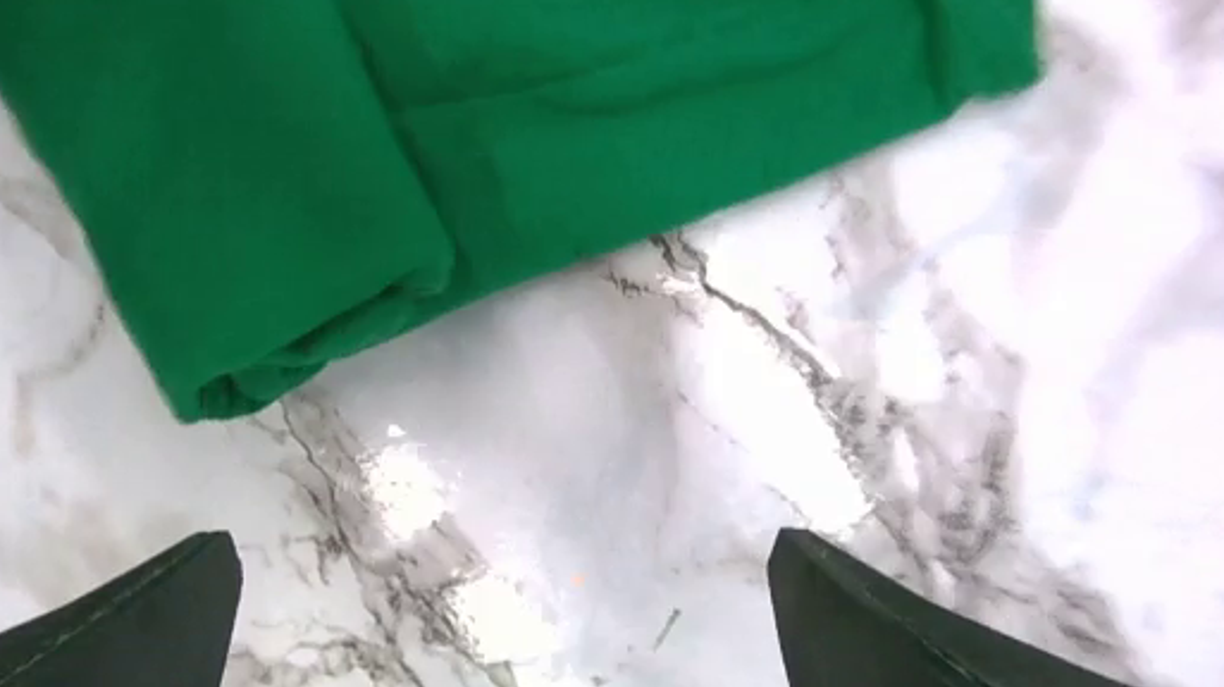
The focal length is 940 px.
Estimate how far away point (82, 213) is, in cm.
22.5
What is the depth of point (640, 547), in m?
0.261
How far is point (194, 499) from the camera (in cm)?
26.6
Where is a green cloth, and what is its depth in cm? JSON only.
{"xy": [332, 96], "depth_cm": 21.0}
